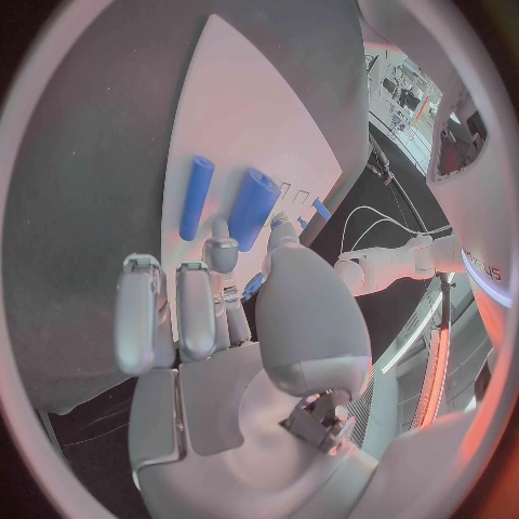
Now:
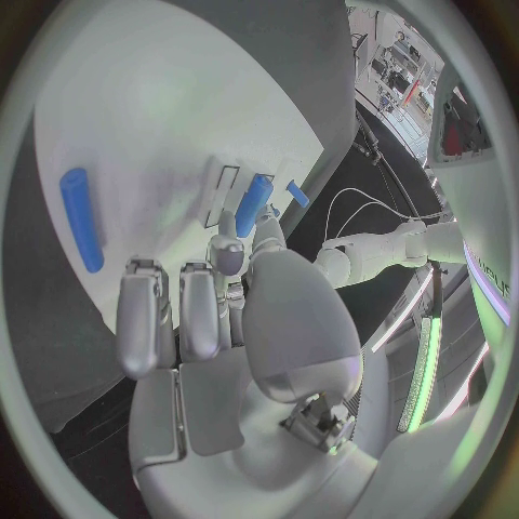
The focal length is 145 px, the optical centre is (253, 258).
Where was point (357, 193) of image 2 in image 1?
[370, 211]
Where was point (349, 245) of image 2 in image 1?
[363, 258]
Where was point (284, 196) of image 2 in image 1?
[310, 210]
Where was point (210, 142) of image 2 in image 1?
[275, 161]
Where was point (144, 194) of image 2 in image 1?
[231, 188]
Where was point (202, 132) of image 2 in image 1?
[273, 154]
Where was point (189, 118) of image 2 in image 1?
[269, 143]
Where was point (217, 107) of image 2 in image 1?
[284, 139]
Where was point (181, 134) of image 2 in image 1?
[262, 153]
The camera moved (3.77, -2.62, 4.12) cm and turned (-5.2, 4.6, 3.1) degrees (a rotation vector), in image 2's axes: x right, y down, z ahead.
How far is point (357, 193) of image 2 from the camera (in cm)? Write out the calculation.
In image 1: (370, 211)
Lens distortion: too large to triangulate
Depth by eye ≈ 55.7 cm
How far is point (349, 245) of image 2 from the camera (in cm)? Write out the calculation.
In image 1: (363, 258)
Lens distortion: too large to triangulate
Depth by eye ≈ 33.0 cm
